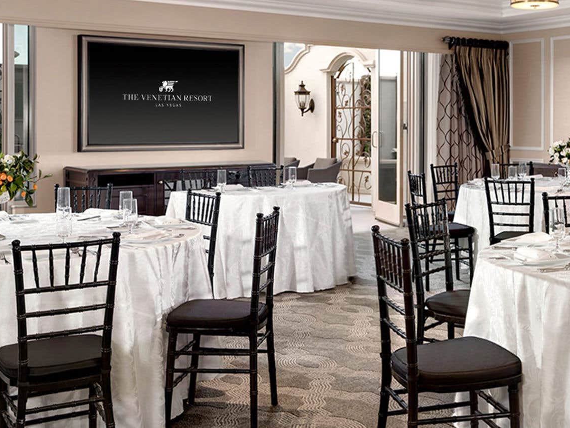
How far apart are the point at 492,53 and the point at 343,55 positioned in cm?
370

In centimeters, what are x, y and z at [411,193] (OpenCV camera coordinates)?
(106, -17, 706)

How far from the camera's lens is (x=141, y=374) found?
3.43m

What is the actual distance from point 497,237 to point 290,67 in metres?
8.83

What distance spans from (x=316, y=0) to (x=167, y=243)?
212 inches

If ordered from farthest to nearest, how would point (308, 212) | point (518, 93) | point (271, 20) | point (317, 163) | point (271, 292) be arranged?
point (317, 163), point (518, 93), point (271, 20), point (308, 212), point (271, 292)

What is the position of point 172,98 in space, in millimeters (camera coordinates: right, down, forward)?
(-1220, -1252, 8997)

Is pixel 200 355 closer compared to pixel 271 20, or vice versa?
pixel 200 355

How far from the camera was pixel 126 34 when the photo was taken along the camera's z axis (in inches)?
336

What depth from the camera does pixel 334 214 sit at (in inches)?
256

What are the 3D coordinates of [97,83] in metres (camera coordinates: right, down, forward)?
(-1.93, -1.34, 8.48)

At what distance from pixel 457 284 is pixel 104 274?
4.05 meters

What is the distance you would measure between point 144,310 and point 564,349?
1.63m

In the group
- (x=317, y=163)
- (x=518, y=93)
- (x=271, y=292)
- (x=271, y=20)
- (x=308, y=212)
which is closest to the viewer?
(x=271, y=292)

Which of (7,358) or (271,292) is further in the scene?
(271,292)

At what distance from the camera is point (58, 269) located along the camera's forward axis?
10.7ft

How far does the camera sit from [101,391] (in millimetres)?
3168

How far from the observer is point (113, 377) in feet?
11.0

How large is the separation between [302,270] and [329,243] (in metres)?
0.33

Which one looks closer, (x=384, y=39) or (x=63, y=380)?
(x=63, y=380)

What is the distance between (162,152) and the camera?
9.01 meters

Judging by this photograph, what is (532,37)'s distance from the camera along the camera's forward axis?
9.89 meters

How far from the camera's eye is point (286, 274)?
6344 mm
